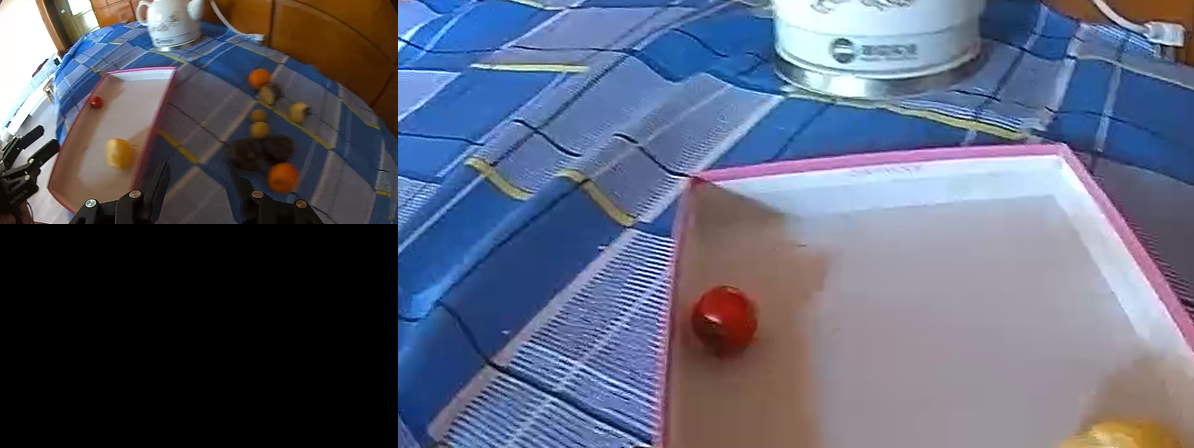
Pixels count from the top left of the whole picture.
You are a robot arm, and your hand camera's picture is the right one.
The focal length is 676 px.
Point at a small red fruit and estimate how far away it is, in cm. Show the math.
Position in the image: (725, 320)
Endpoints: (699, 296), (750, 347)
Size in pixels = sqrt((750 - 699)^2 + (347 - 296)^2) = 72 px
Physical size ≈ 2.7 cm
Depth = focal length * physical size / size in pixels = 676 * 2.7 / 72 = 25.4 cm
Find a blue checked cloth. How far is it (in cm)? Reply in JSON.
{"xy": [437, 191], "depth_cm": 33.6}
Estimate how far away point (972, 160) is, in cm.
32.7
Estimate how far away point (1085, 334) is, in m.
0.268
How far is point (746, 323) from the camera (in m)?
0.253
